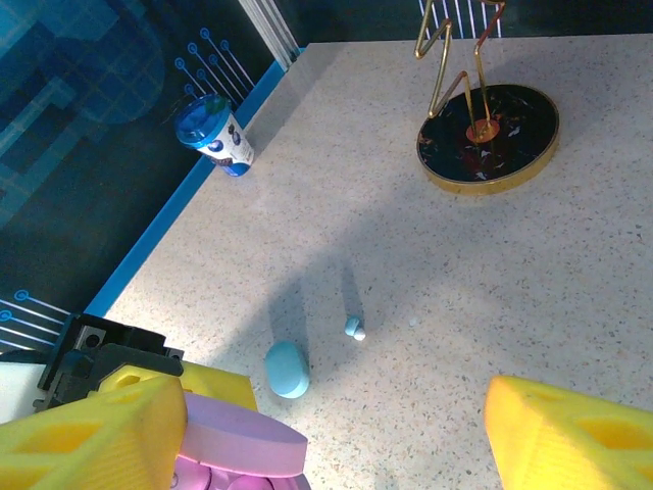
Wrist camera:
What depth would a depth sensor at the camera report for the tiny light blue earbud near (354, 329)? A rough figure will do. Spell it out. -> Forty-one centimetres.
In this picture, how far from the camera is the point at (172, 69)? A rough figure will do. Spell it out. -> Sixty-eight centimetres.
Which sits further from the lens, the point at (219, 165) or the closed light blue case near (287, 369)? -> The point at (219, 165).
quick check: the point at (87, 125) or the point at (549, 107) closer to cam? -> The point at (549, 107).
Which is nearest the camera out of the point at (159, 372) and the point at (510, 282)? -> The point at (159, 372).
Depth to the point at (554, 106), please. A rough figure will do. Spell it out. -> Forty-three centimetres.
Measure the straight-line distance from the point at (159, 372) to the tiny light blue earbud near (354, 329). A rough figure will do. Spell it out. -> Twenty-eight centimetres.
